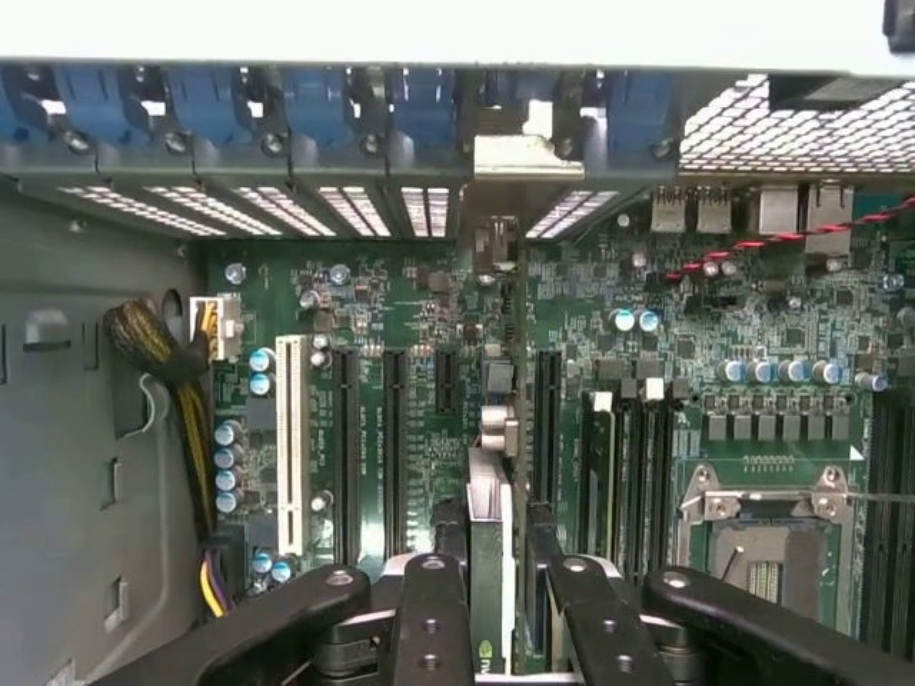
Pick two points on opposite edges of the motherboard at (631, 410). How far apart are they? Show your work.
Physical size ~ 28.0 cm
Edge pixels: (213, 383), (886, 427)
Apparent size = sqrt((886 - 213)**2 + (427 - 383)**2) = 674 px
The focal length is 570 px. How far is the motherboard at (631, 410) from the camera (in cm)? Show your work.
Depth = focal length * physical size / apparent size = 570 * 28.0 / 674 = 23.7 cm
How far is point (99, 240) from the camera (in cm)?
16.5
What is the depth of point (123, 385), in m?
0.18
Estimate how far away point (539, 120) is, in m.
0.12
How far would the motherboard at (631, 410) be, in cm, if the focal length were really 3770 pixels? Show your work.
Depth = focal length * physical size / apparent size = 3770 * 28.0 / 674 = 156.6 cm
